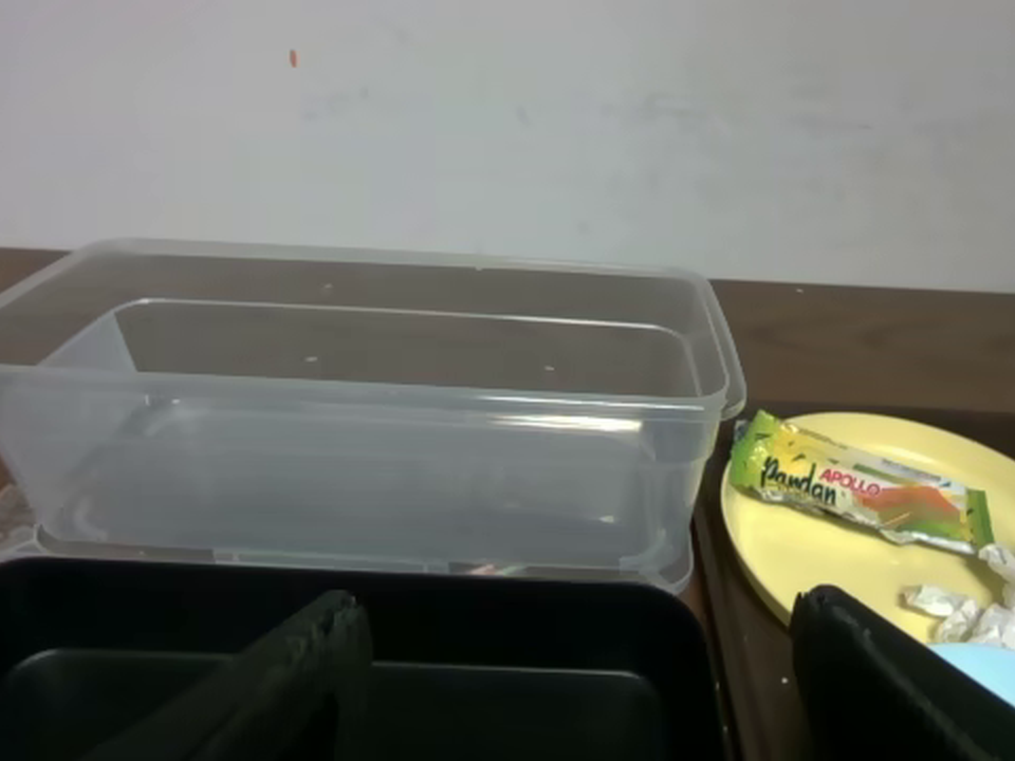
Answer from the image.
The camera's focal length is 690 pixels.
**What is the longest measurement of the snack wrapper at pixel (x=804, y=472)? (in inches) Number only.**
5.3

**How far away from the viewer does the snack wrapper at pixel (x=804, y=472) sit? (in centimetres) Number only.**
35.9

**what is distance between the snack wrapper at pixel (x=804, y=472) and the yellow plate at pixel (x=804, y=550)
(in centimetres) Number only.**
4.5

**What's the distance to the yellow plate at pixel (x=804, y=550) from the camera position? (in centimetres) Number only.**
33.3

